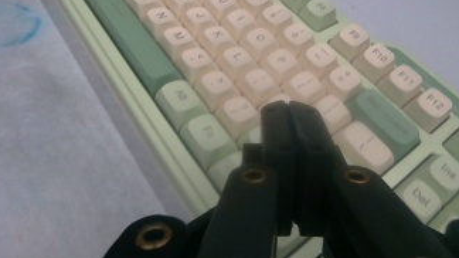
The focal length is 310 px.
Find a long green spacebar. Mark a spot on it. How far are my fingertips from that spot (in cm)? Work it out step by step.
Where the fingertips would meet: at (283, 129), depth ≈ 11.0 cm
Long green spacebar: at (152, 65), depth ≈ 15.0 cm
Forward = object depth − fingertip depth = 15.0 − 11.0 = 4.0 cm
Right of the fingertips ≈ -6.1 cm
Down from the fingertips ≈ -3.0 cm
Total distance = √(forward² + right² + down²) = √(4.0² + (-6.1)² + (-3.0)²) = 7.9 cm
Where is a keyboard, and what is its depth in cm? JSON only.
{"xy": [217, 38], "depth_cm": 16.5}
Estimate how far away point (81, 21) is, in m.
0.172
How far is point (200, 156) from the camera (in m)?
0.131
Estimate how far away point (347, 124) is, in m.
0.147
